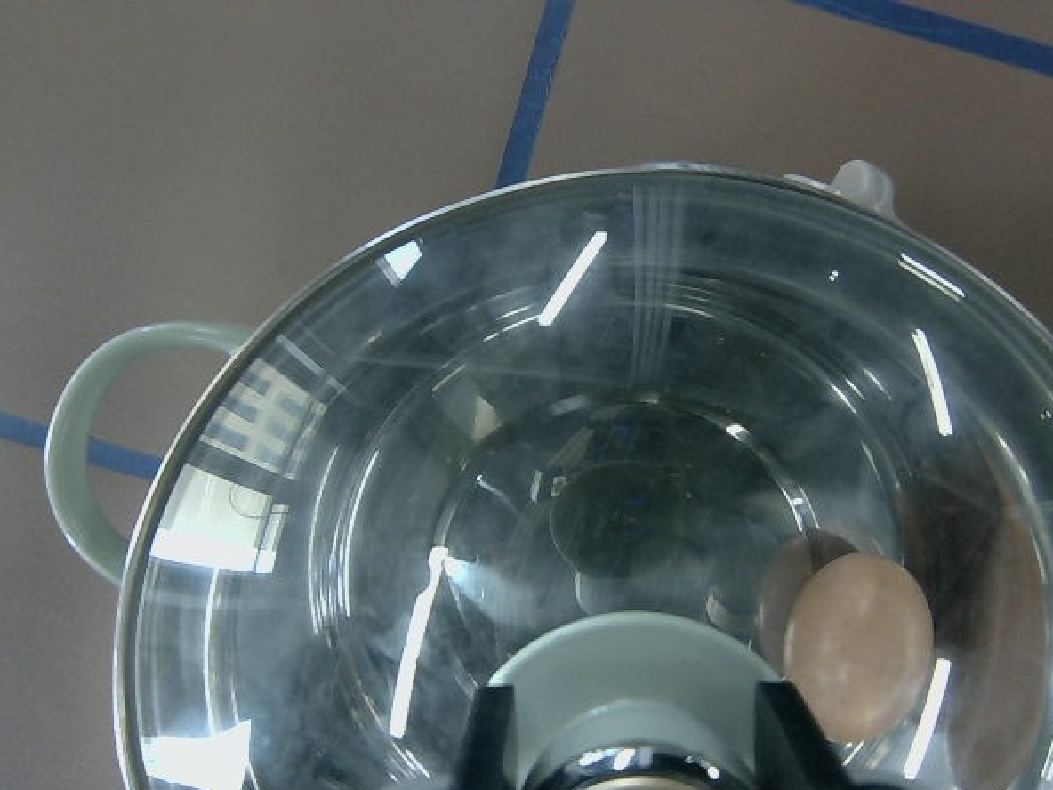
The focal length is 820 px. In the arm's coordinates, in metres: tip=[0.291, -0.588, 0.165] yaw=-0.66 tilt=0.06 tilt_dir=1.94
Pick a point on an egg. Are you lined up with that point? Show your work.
Egg: pixel (858, 636)
Where the gripper would land: (633, 730)
Offset right in the picture ≈ 0.067 m
Offset up in the picture ≈ -0.008 m, ignoring height (the point only appears above the landing spot because of the viewpoint)
Picture right, in the arm's axes = (cos(yaw), sin(yaw)) = (cos(-0.66), sin(-0.66)) = (0.790, -0.613)
Picture up, in the arm's axes = (-sin(yaw), cos(yaw)) = (0.613, 0.790)
Move = offset right × picture right + offset up × picture up = 0.067 × (0.790, -0.613) + (-0.008) × (0.613, 0.790) = (0.048, -0.047) m
Goal = tip + move = (0.291, -0.588) + (0.048, -0.047) = (0.339, -0.635) m
Length of the move = √(0.048² + (-0.047)²) = 0.067 m
Lined up (within 0.02 m)? 0.067 ≥ 0.02, so no
